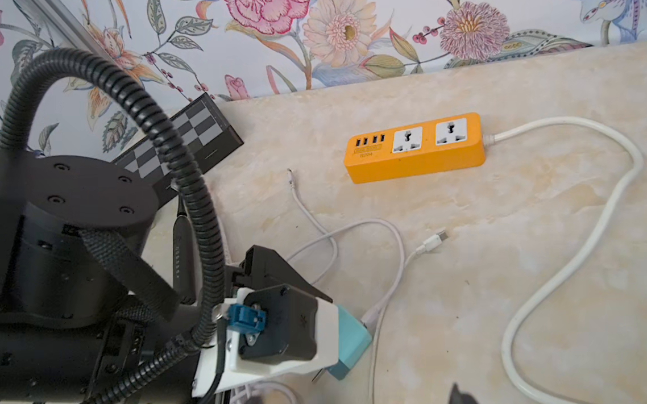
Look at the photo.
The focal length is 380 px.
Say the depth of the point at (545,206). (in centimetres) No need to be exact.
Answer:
It's 34 centimetres away.
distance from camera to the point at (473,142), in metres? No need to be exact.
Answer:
That's 0.39 metres.
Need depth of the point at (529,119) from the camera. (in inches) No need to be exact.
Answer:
16 inches.
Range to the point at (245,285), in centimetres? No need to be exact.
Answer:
I'd estimate 26 centimetres.
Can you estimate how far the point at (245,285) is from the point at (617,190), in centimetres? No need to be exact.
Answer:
Estimated: 31 centimetres.
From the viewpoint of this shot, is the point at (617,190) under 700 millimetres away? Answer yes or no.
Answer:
Yes.
